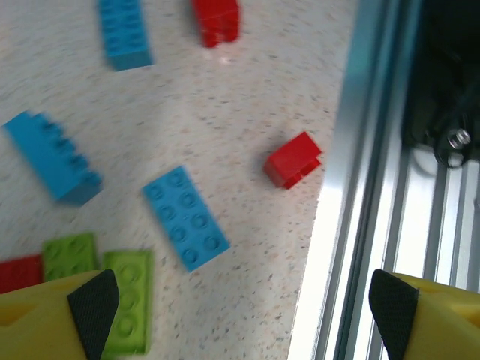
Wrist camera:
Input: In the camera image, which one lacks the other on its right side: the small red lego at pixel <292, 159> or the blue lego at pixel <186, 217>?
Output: the small red lego
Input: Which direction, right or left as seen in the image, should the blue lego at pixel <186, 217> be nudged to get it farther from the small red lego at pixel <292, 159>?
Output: left
